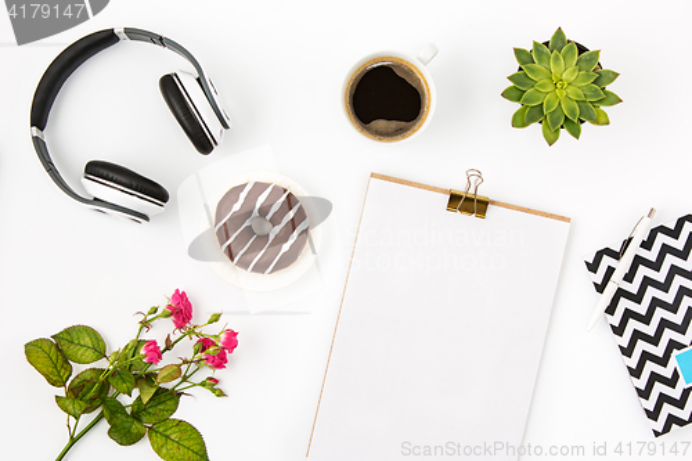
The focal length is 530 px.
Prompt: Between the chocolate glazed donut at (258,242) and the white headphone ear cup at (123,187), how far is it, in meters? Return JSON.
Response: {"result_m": 0.14}

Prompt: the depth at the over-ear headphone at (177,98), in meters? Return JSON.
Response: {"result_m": 0.50}

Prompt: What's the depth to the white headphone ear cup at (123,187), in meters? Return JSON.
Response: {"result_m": 0.51}

